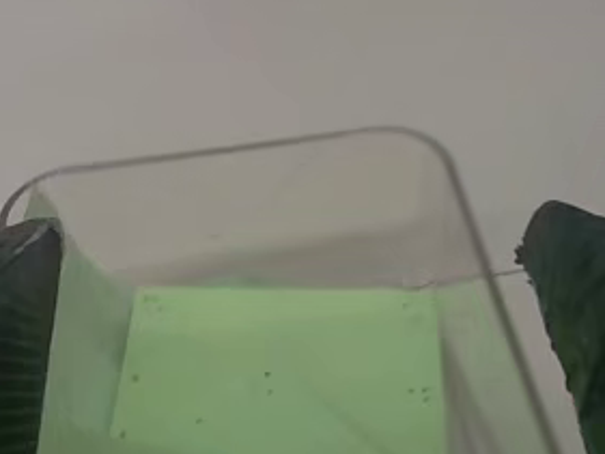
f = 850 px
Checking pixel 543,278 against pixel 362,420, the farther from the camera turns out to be pixel 362,420.
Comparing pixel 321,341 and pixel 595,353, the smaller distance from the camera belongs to pixel 595,353.
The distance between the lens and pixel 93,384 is 21.1 centimetres.
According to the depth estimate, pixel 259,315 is 23.7 centimetres from the camera.
